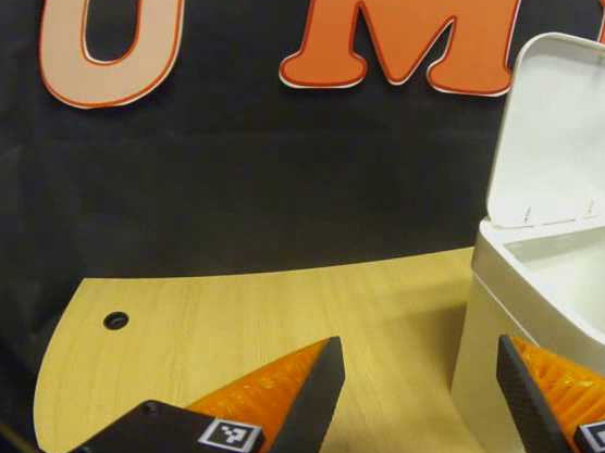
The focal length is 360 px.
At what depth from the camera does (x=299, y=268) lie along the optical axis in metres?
0.66

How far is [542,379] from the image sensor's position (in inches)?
3.58

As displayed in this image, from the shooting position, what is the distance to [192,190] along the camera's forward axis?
0.52m

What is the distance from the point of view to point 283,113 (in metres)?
0.46

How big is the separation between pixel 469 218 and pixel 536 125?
0.43 m

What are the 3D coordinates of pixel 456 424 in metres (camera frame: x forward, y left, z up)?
(0.363, -0.174, -0.308)

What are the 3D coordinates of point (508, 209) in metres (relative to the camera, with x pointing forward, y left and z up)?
(0.263, -0.177, 0.015)

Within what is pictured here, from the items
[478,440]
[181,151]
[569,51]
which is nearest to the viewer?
[569,51]

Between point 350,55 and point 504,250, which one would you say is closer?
point 504,250

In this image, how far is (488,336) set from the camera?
0.880ft

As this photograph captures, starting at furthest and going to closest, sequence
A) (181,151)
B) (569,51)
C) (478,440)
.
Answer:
(181,151) > (478,440) > (569,51)

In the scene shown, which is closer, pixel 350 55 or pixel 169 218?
pixel 350 55

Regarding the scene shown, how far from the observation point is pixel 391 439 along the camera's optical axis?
362 mm

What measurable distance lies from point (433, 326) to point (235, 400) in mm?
497

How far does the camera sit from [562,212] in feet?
0.89

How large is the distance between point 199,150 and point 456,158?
0.41 metres

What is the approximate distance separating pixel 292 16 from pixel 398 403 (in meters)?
0.59

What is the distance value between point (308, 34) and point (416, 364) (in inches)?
21.35

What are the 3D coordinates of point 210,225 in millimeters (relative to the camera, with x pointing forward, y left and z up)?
(568, 155, 0)

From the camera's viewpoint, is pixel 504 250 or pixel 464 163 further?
pixel 464 163

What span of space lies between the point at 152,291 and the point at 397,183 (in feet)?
1.66

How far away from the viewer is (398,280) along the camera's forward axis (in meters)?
0.63

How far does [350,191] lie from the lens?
1.804 feet
